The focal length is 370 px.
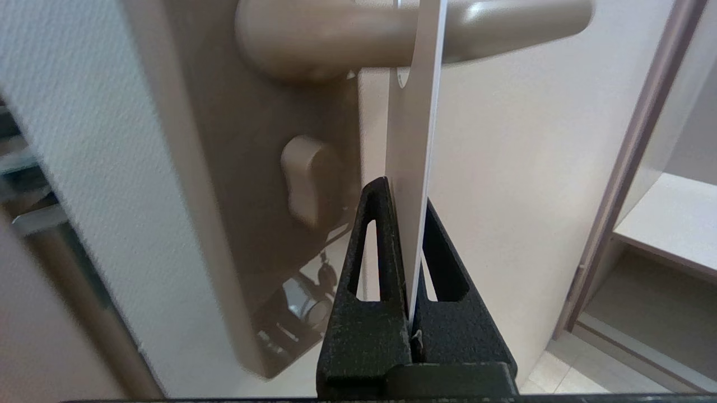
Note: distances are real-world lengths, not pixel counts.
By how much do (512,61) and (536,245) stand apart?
378 millimetres

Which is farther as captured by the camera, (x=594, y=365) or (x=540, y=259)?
(x=594, y=365)

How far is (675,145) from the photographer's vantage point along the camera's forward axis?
1.132 metres

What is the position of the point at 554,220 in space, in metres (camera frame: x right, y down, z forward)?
(0.340, 0.027, 0.639)

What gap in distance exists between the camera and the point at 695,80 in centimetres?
93.1

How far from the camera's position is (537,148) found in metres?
0.467

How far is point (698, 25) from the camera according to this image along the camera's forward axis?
27.81 inches

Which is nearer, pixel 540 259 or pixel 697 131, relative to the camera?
pixel 540 259

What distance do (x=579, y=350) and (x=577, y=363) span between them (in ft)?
0.152

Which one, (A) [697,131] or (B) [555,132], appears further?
(A) [697,131]

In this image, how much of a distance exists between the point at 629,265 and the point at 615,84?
3.076ft

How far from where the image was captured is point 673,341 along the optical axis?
3.336ft

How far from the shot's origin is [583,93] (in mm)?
516

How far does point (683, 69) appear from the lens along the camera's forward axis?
0.774 meters

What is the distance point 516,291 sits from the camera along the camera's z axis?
64.1cm

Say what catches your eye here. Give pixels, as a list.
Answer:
- sign (417, 140)
- plate (241, 168)
- small thumb-turn knob (302, 178)
- handle (335, 33)

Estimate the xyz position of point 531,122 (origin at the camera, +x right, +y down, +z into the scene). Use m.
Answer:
(0.201, -0.098, 0.428)

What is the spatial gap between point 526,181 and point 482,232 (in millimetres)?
102
